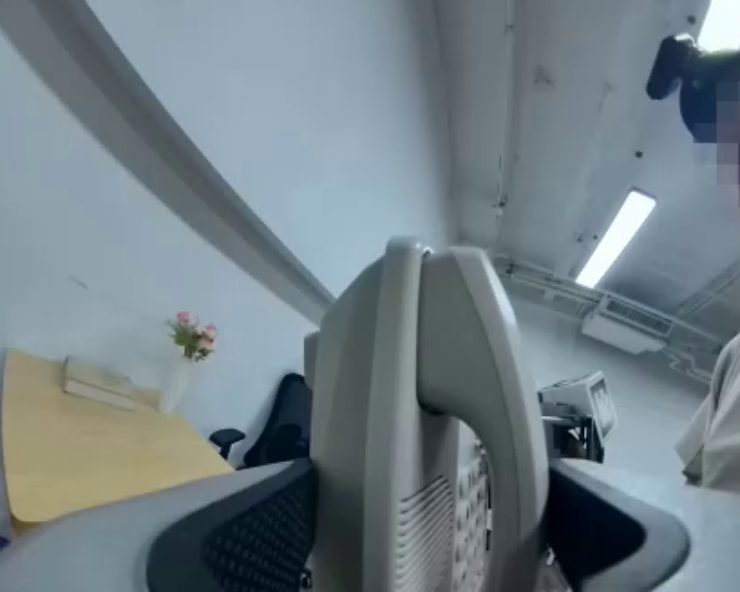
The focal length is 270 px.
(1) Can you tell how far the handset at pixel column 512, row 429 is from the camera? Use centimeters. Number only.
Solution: 6.9
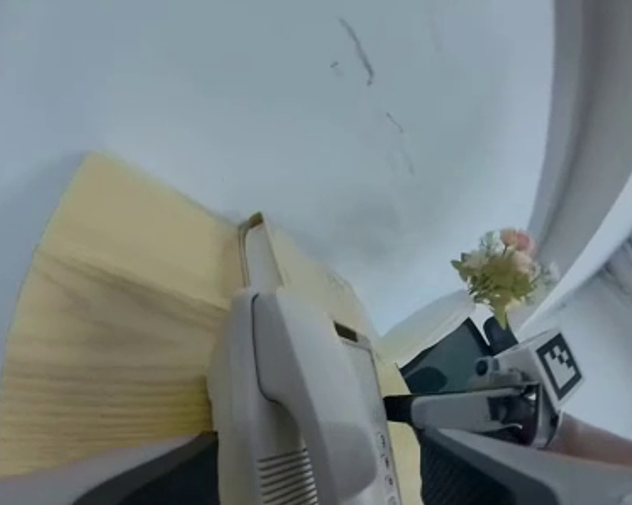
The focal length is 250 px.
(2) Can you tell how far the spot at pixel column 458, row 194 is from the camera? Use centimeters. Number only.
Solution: 48.9
